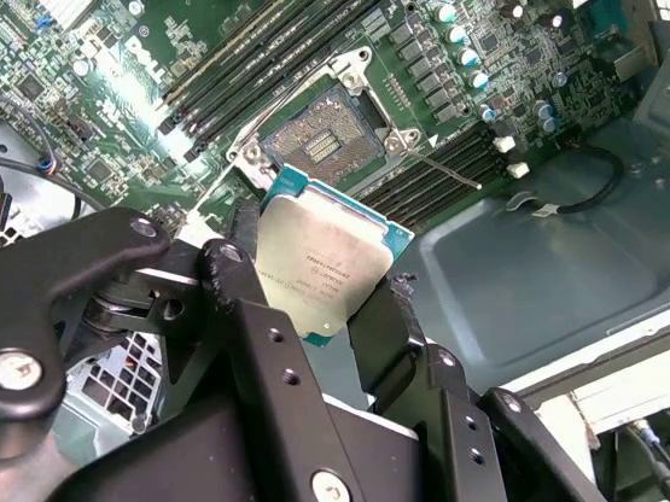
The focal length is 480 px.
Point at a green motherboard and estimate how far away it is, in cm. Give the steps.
Pixel: (143, 89)
Opposite edges: (35, 115), (619, 115)
Size in the image = 619 - 35 = 584 px
Real size ≈ 34.5 cm
Depth = focal length · real size / size in the image = 480 · 34.5 / 584 = 28.4 cm
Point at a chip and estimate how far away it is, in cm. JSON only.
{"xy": [30, 87], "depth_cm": 27.3}
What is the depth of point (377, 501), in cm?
7.3
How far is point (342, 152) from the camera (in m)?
0.29
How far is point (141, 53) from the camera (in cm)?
26.3
